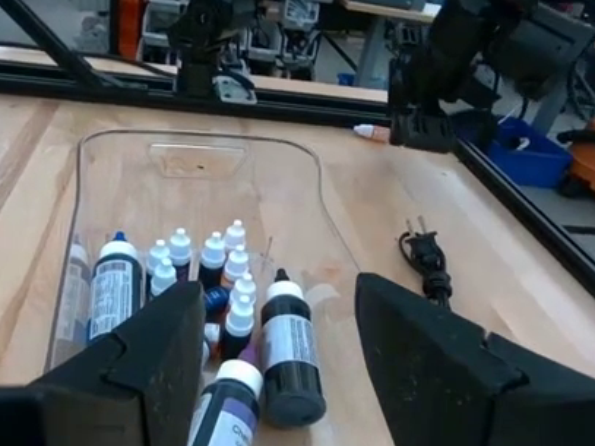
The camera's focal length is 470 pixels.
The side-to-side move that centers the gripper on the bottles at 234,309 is 1.1 cm left.
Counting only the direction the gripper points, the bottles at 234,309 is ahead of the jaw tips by 15.4 cm.
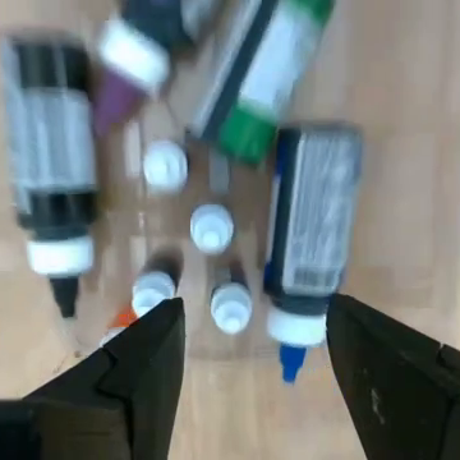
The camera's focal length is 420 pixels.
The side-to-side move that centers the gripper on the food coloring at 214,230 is 1.1 cm left.
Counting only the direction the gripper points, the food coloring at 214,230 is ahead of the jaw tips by 7.0 cm.
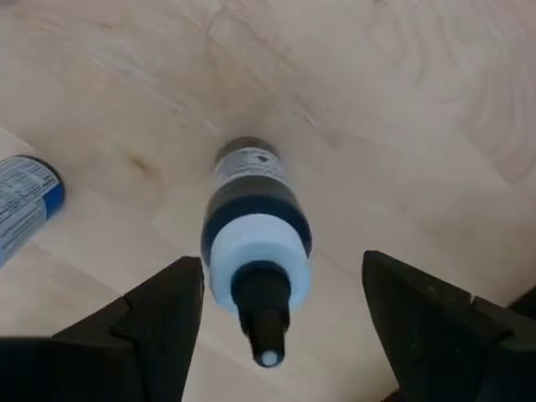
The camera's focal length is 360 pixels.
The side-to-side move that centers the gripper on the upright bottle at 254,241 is 0.9 cm left.
